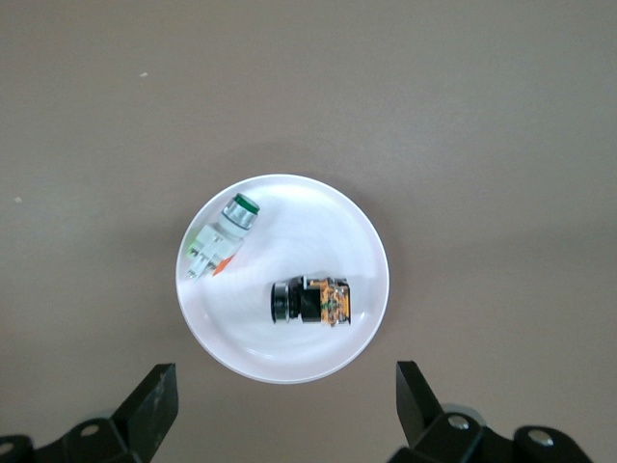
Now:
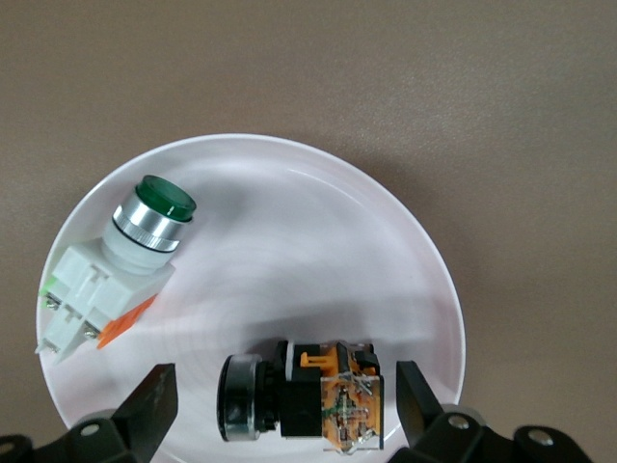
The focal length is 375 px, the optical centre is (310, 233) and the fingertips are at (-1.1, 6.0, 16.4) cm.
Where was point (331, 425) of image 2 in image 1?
[325, 312]
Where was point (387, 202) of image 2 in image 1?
[352, 208]
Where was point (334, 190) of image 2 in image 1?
[326, 201]
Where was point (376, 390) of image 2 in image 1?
[346, 294]
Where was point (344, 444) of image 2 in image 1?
[331, 321]
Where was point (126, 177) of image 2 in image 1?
[227, 193]
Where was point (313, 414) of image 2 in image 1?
[316, 306]
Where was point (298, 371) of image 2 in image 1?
[309, 286]
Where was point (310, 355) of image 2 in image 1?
[315, 281]
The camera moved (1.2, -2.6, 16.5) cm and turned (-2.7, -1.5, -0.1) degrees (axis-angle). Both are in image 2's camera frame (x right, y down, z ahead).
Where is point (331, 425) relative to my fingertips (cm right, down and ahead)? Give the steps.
Match in image 1: (325, 312)
Lens distortion: small
Corrected for the turn = (325, 312) rotated by (2.7, 1.5, 0.1) degrees = (335, 294)
Parallax in y = 294 − 425 = -131 px
Pixels from centre = 294 − 233 = 61 px
Depth = (focal length × move down − pixels from centre × move ahead) / parallax = (375 × (-2.6) − 61 × 16.5) / (-131) = (-975 − 1006.5) / (-131) = -1981.5 / (-131) = 15.1 cm
Right of the camera = (x − centre x) × depth / focal length = (331 − 310) × 15.1 / 375 = 0.8 cm
Down from the camera = (y − centre y) × depth / focal length = (425 − 233) × 15.1 / 375 = 7.7 cm
From the fingertips = (right, down, depth) − fingertips = (0.8, 7.7, 15.1) − (-1.1, 6.0, 16.4) = (1.9, 1.7, -1.3) cm
Would the fingertips close on that exact spot? maybe
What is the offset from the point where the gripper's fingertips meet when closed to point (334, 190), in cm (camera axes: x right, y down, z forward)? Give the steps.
Match in image 1: (326, 201)
Lens distortion: small
Corrected for the turn = (326, 201) rotated by (2.7, 1.5, 0.1) degrees = (336, 183)
Parallax in y = 183 − 190 = -7 px, too small to triangulate
Estimated depth ≈ 15.1 cm
Right of the camera = (x − centre x) × depth / focal length = (334 − 310) × 15.1 / 375 = 1.0 cm
Down from the camera = (y − centre y) × depth / focal length = (190 − 233) × 15.1 / 375 = -1.7 cm
From the fingertips = (right, down, depth) − fingertips = (1.0, -1.7, 15.1) − (-1.1, 6.0, 16.4) = (2.1, -7.7, -1.3) cm
Would the fingertips close on that exact spot? no
